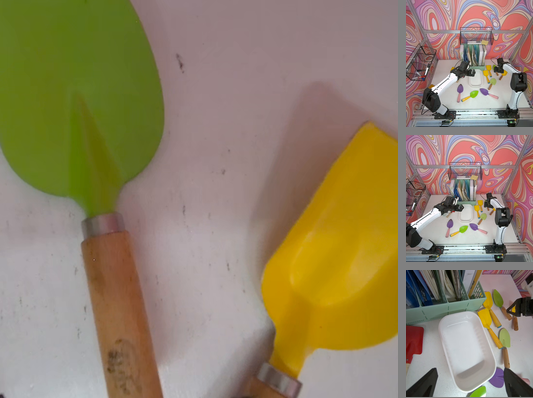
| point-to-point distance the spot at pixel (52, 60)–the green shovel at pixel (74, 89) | 0.015 metres |
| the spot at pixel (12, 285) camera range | 0.136 metres |
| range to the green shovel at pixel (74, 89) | 0.143 metres |
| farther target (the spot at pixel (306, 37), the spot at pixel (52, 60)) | the spot at pixel (306, 37) |
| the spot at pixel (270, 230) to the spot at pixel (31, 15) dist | 0.142 metres |
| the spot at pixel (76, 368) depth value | 0.144 metres |
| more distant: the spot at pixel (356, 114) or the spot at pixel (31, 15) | the spot at pixel (356, 114) |
